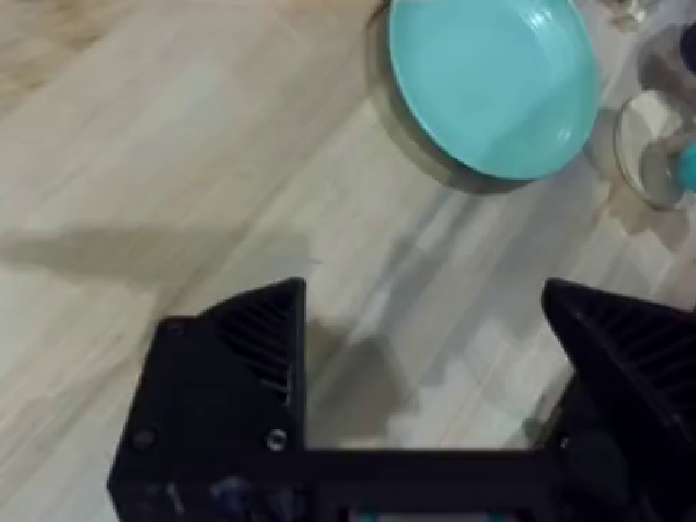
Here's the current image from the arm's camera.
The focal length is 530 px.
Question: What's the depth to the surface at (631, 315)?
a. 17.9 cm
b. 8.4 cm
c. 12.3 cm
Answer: a

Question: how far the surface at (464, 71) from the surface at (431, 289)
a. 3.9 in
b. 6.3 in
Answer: b

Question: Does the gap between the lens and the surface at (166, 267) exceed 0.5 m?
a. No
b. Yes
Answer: a

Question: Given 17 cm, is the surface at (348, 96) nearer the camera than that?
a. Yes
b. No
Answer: b

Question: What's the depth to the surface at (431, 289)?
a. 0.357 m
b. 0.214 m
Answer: a

